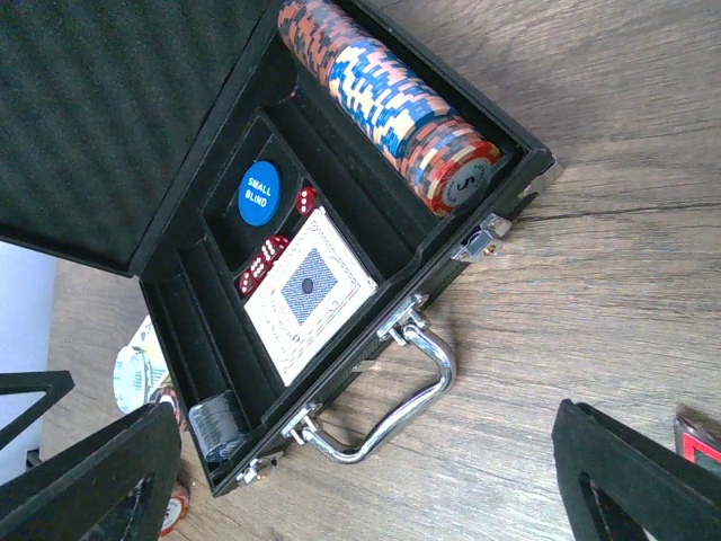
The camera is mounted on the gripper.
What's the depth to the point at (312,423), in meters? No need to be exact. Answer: Approximately 0.25 meters.
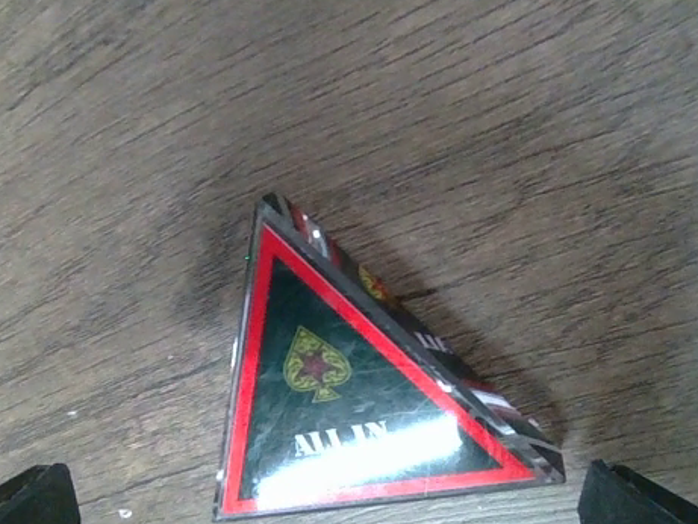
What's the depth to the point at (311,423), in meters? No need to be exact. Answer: Approximately 0.10 meters.
